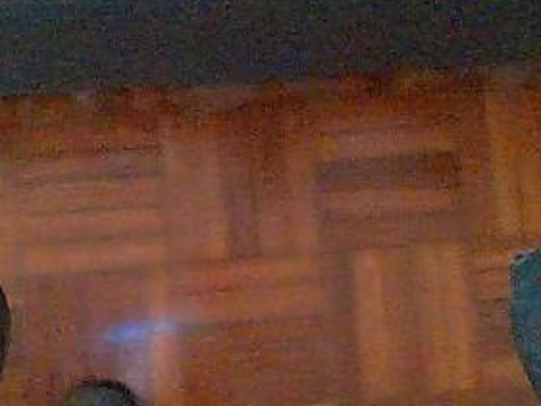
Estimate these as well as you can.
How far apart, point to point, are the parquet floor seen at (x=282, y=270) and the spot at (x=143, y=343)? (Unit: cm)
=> Somewhere around 13.4 centimeters.
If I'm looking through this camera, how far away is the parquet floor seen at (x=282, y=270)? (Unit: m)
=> It's roughly 0.668 meters from the lens.
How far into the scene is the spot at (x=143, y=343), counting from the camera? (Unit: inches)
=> Somewhere near 25.6 inches.
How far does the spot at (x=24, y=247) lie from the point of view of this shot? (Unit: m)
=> Looks like 0.652 meters.
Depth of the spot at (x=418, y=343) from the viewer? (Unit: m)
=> I'd estimate 0.671 meters.
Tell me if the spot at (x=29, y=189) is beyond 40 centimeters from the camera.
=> yes
